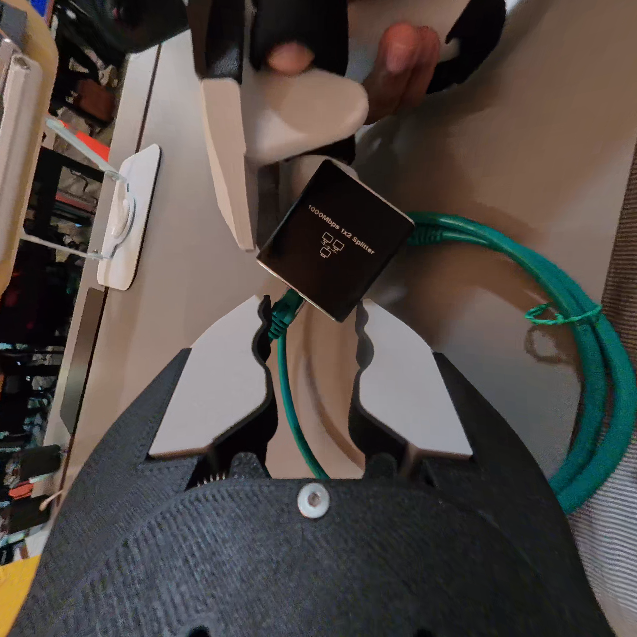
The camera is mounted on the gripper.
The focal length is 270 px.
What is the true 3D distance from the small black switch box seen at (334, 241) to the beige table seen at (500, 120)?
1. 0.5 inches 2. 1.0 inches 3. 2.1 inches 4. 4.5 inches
4
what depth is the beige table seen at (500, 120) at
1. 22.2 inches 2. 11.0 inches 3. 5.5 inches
3
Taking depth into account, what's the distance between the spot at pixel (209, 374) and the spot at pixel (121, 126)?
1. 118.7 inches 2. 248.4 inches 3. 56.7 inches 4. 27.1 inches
4
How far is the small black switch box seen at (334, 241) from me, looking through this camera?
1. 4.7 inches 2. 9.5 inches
1
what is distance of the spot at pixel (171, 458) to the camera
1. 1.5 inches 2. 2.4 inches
2
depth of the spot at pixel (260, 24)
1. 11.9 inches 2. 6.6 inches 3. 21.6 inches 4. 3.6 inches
4
